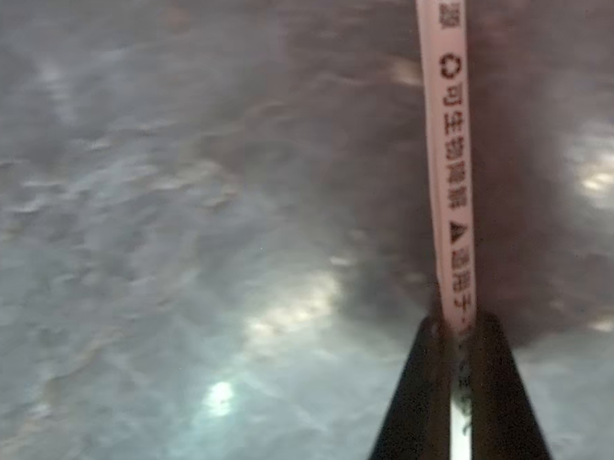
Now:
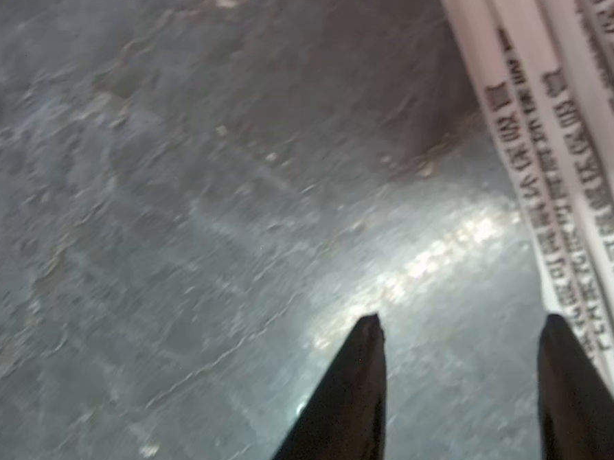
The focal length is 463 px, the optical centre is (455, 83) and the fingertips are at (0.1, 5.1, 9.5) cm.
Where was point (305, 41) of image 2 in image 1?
[499, 146]
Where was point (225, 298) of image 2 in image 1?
[304, 435]
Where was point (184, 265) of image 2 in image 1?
[261, 389]
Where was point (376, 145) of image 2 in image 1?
[551, 285]
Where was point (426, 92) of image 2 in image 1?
out of view
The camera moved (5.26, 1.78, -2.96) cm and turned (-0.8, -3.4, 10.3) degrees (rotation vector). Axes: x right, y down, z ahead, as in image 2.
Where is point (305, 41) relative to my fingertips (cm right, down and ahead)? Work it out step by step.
Same point in image 1: (499, 146)
Lens distortion: small
Corrected for the turn = (499, 146) rotated by (0.8, 3.4, -10.3) degrees = (537, 129)
Disparity in x = 537 - 305 = 232 px
Pixels from centre = 537 - 455 = 82 px
Depth = (focal length * move right - pixels from centre * move ahead) / disparity = (463 * 5.26 - 82 * (-2.96)) / 232 = (2435.38 - (-242.72)) / 232 = 2678.1 / 232 = 11.5 cm
Right of the camera = (x - centre x) * depth / focal length = (305 - 455) * 11.5 / 463 = -3.7 cm
Down from the camera = (y - centre y) * depth / focal length = (41 - 83) * 11.5 / 463 = -1.0 cm
From the fingertips = (right, down, depth) - fingertips = (-3.7, -1.0, 11.5) - (0.1, 5.1, 9.5) = (-3.8, -6.1, 2.0) cm
If I closed now, would that point be between the fingertips? no
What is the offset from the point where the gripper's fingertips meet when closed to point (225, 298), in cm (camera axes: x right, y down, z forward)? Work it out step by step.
Same point in image 1: (304, 435)
Lens distortion: small
Corrected for the turn = (304, 435) rotated by (0.8, 3.4, -10.3) degrees = (398, 439)
Disparity in x = 398 - 225 = 173 px
Pixels from centre = 398 - 455 = -57 px
Depth = (focal length * move right - pixels from centre * move ahead) / disparity = (463 * 5.26 - (-57) * (-2.96)) / 173 = (2435.38 - 168.72) / 173 = 2266.66 / 173 = 13.1 cm
Right of the camera ~ -6.5 cm
Down from the camera ~ 5.7 cm
From the fingertips = (right, down, depth) - fingertips = (-6.5, 5.7, 13.1) - (0.1, 5.1, 9.5) = (-6.6, 0.6, 3.6) cm
If I closed now, would that point be between the fingertips? no
